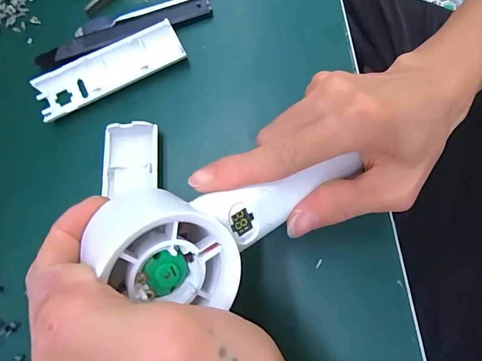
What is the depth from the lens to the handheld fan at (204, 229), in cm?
17.3
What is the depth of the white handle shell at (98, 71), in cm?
25.8
